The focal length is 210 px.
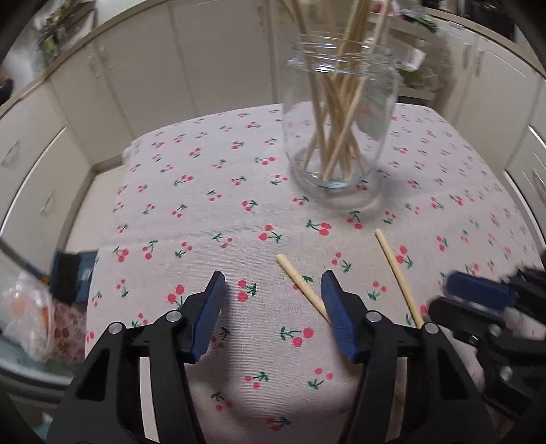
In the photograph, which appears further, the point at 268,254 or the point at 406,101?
the point at 406,101

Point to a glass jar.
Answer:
[342,137]

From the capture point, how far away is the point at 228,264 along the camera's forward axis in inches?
5.37

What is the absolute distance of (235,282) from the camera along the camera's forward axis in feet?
0.424

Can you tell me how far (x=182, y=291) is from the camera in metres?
0.126

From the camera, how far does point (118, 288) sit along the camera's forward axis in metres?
0.125

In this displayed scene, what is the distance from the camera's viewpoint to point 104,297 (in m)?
0.119

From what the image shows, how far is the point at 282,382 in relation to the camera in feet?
0.300

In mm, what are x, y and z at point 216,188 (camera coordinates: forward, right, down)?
(177, -48, -29)

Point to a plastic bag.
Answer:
[24,308]

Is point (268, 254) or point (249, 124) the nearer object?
point (268, 254)

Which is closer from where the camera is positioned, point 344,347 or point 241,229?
point 344,347

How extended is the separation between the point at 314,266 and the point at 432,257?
0.097 metres

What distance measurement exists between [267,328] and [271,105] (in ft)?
0.894

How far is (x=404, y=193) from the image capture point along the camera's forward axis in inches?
6.45

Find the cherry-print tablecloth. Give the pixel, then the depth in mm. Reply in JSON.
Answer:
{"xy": [191, 192], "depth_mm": 177}

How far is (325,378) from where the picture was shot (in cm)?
9.1

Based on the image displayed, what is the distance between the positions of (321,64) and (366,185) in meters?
0.114

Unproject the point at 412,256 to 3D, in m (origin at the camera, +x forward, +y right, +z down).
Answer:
(0.129, 0.104, 0.025)

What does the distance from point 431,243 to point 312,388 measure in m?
0.137
